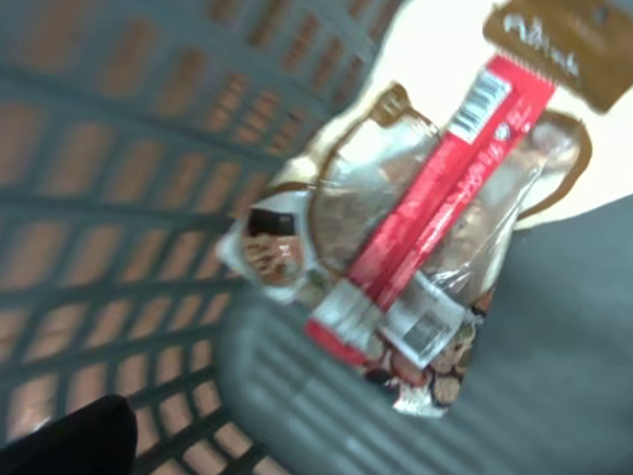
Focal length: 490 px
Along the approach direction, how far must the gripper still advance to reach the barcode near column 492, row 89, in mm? About 169 millimetres.
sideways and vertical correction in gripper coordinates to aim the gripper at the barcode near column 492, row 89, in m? 0.049 metres right, 0.039 metres up.
